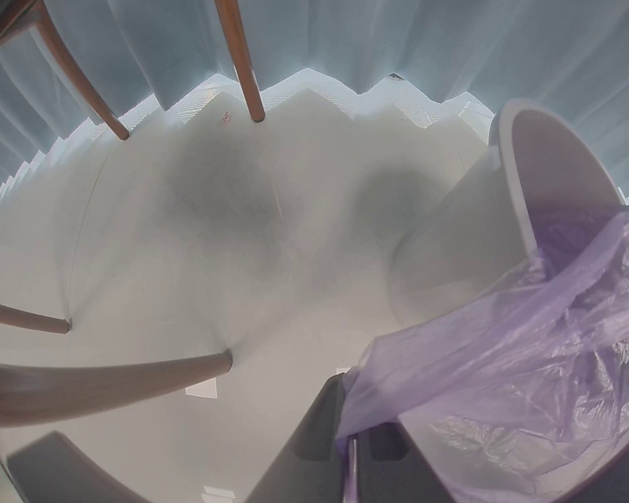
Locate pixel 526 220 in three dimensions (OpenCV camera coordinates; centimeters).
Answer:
(8.2, -1.4, 5.9)

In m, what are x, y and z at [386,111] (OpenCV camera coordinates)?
(0.154, -0.322, 0.419)

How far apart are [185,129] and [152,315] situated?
0.375m

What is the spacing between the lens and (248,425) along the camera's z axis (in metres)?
0.233

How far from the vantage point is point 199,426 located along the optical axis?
229 millimetres

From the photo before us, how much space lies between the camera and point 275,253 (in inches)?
12.22

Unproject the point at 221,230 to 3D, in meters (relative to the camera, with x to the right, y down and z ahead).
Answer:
(-0.144, -0.033, 0.322)

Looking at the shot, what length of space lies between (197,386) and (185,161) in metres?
0.383

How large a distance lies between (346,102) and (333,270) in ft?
1.253

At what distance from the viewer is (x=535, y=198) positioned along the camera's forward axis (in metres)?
0.149

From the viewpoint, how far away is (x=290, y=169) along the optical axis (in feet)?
1.172

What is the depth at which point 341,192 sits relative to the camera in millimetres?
344

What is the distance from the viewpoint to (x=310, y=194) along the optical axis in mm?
341

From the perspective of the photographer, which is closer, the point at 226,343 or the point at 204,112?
the point at 226,343

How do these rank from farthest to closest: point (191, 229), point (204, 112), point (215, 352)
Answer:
1. point (204, 112)
2. point (191, 229)
3. point (215, 352)

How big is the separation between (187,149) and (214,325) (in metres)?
0.338

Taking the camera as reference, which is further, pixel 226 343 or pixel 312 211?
pixel 312 211

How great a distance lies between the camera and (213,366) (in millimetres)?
229

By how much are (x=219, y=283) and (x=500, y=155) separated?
1.079ft

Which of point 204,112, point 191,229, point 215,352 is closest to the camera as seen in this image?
point 215,352

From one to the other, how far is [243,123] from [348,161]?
22.9cm

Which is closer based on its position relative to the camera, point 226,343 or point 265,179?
point 226,343

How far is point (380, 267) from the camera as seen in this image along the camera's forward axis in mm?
303
